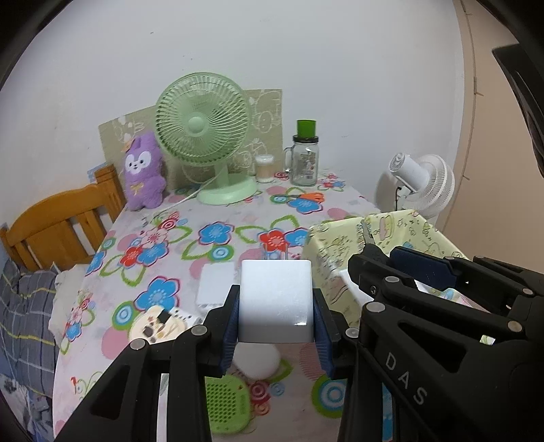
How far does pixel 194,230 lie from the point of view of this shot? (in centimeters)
42.5 centimeters
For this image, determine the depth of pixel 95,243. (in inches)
23.3 inches
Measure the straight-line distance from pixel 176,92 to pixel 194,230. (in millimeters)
299 millimeters
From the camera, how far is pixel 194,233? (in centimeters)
41.6 centimeters
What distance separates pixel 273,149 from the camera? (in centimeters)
63.9 centimeters
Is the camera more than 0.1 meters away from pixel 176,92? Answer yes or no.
Yes
